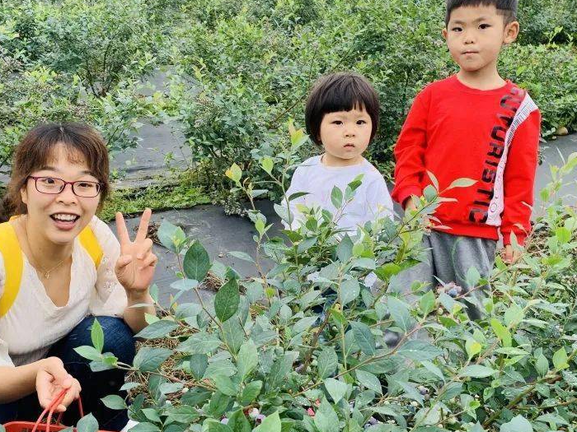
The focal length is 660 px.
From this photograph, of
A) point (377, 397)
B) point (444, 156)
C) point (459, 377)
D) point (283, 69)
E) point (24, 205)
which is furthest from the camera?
point (283, 69)

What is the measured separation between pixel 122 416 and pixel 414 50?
3798 mm

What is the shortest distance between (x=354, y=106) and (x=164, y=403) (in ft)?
5.09

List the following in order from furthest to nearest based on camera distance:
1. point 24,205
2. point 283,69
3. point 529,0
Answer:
point 529,0
point 283,69
point 24,205

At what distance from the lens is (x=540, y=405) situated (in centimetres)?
167

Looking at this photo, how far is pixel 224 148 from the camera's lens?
160 inches

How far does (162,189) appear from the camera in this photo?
4490 mm

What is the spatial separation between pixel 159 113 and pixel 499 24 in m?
2.14

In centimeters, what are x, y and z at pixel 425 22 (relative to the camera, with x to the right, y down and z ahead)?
(111, -157, 539)

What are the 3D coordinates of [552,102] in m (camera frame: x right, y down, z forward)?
(2.31, -1.00, 5.86)

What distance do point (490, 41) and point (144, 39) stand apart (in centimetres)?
345

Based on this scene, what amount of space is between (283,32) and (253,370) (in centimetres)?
510

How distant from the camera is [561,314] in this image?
6.07 feet

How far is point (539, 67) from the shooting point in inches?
245

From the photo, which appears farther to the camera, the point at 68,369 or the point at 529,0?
the point at 529,0

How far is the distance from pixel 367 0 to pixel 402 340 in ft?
20.5

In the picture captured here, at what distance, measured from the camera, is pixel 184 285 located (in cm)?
116

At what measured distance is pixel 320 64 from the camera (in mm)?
5067

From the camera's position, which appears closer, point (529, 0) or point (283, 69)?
point (283, 69)

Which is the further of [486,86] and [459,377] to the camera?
[486,86]

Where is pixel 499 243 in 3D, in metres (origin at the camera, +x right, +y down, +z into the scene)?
(0.90, 0.12, 2.86)

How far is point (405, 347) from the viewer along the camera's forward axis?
1198 mm

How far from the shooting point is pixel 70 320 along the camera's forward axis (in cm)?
211
